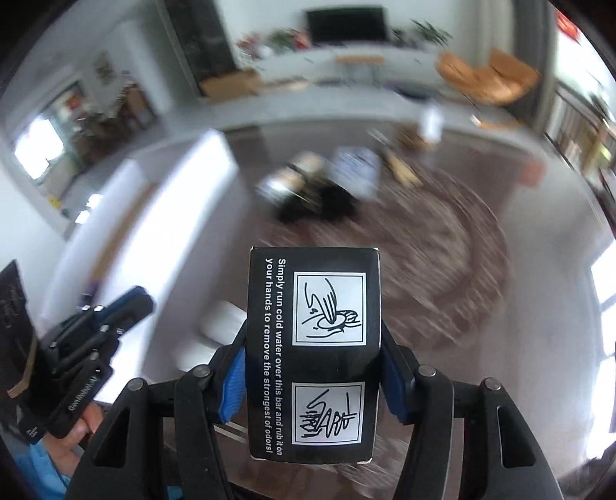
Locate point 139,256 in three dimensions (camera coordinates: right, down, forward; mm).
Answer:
(-247, -9, 274)

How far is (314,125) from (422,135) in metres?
0.272

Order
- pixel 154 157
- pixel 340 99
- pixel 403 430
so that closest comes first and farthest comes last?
pixel 403 430 → pixel 154 157 → pixel 340 99

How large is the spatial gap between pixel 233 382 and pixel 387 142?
0.476 metres

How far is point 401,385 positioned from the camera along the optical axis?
2.72 inches

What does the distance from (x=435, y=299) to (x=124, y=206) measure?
697mm

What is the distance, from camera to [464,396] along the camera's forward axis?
0.202 feet

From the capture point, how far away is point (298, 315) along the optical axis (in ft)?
0.311

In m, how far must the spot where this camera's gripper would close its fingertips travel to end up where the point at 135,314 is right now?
0.144

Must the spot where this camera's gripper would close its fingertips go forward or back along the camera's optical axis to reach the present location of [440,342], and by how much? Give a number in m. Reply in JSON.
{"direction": "forward", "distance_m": 0.093}

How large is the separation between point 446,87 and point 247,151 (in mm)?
2245

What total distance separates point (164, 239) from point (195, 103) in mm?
3774

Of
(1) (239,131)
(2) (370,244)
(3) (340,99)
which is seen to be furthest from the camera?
(3) (340,99)

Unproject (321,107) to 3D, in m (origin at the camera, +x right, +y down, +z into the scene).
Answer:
(0.086, -1.356, 1.750)

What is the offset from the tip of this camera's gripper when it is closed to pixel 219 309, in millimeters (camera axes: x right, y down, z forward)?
(-128, 27, 174)

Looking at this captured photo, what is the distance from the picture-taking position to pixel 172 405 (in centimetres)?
6.0

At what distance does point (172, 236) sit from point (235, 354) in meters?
0.321

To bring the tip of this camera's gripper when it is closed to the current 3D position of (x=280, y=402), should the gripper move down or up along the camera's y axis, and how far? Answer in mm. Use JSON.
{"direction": "down", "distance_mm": 22}

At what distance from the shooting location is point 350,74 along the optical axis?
1969mm

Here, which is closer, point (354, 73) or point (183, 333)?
point (183, 333)

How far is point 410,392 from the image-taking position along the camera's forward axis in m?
0.067

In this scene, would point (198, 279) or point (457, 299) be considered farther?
point (198, 279)

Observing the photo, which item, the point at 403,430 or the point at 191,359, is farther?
the point at 191,359

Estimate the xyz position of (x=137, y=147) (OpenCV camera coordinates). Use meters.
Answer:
(-2.469, -1.646, 2.379)

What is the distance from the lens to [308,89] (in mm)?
2051

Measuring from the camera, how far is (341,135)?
472mm

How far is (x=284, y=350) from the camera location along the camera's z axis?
0.300ft
